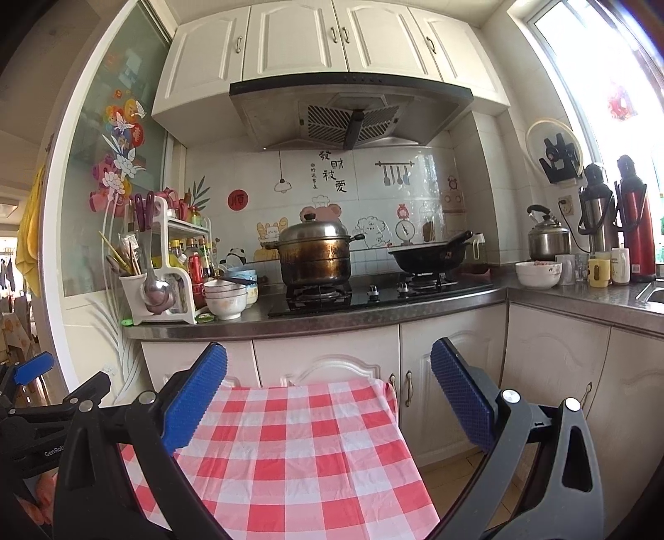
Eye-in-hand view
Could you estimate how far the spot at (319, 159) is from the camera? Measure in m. 1.154 m.
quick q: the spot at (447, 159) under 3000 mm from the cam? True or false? True.
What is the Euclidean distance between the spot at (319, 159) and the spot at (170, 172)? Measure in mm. 741 mm.
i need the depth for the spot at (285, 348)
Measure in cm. 66.0 cm.
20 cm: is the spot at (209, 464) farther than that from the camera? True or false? True.
